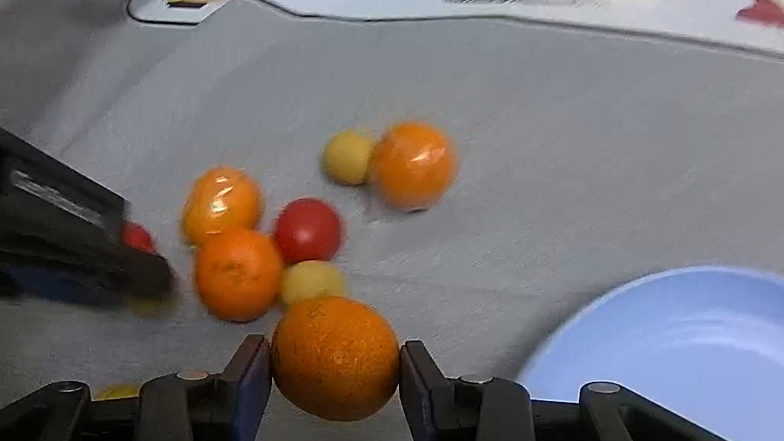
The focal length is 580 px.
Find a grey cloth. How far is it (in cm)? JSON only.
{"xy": [616, 157], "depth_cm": 27.7}
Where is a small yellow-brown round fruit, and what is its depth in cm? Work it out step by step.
Location: (313, 279)
Edge pixels: (282, 286), (343, 275)
Size in pixels = √((343 - 282)² + (286 - 275)²) = 62 px
Actual size ≈ 2.5 cm
Depth = focal length × actual size / size in pixels = 580 × 2.5 / 62 = 23.4 cm
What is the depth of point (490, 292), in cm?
24.0
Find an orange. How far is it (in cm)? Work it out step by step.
Location: (334, 348)
Edge pixels: (335, 296), (335, 419)
Size in pixels = 419 - 296 = 123 px
Actual size ≈ 3.1 cm
Depth = focal length × actual size / size in pixels = 580 × 3.1 / 123 = 14.6 cm
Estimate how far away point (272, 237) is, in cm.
25.2
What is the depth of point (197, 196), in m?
0.255
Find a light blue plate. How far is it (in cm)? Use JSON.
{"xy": [749, 355], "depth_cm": 19.0}
